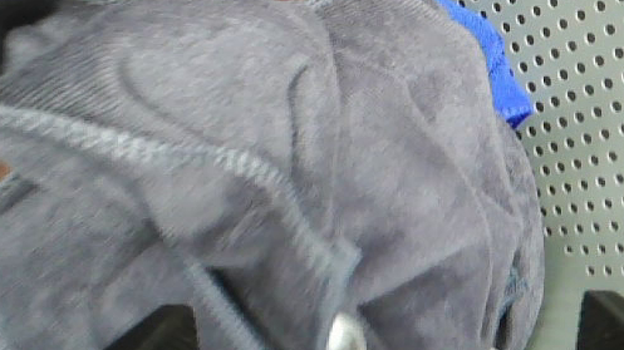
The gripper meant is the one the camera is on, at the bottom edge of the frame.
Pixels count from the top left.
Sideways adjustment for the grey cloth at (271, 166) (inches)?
left: 1.2 inches
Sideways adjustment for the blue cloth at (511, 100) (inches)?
right: 2.5 inches
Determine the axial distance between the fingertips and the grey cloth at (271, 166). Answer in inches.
roughly 2.5 inches
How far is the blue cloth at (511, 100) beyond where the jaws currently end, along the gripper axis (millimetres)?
roughly 184 millimetres
